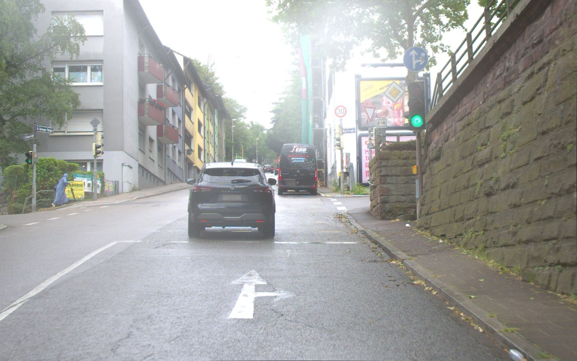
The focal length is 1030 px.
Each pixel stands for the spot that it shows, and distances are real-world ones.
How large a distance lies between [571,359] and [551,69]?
6.51 m

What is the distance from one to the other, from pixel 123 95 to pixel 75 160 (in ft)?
26.9

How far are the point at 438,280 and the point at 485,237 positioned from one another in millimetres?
2906

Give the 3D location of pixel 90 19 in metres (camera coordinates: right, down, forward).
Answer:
(-11.13, -8.87, 58.49)

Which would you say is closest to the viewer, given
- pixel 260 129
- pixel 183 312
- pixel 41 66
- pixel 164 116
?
pixel 183 312

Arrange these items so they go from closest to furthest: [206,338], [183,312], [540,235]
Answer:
[206,338] → [183,312] → [540,235]

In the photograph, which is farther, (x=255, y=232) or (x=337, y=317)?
(x=255, y=232)

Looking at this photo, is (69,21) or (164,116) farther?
(164,116)

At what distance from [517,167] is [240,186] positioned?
282 inches

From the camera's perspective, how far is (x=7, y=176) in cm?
5752

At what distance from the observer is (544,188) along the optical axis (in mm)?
12973

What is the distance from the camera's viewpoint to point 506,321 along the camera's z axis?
9.74m

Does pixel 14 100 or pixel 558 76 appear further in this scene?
pixel 14 100

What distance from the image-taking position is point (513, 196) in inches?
581

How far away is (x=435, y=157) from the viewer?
24240mm

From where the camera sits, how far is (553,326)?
9399mm

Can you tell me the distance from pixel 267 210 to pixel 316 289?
7.63 meters

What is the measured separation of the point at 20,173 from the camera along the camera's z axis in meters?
50.0

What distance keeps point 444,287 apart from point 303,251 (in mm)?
5856

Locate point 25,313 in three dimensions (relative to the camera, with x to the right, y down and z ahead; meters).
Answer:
(-2.66, 1.38, 10.53)

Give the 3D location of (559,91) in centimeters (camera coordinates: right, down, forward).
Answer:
(351, -110, 1324)

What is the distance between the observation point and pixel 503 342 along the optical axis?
900 cm

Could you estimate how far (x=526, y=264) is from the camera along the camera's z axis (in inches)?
523
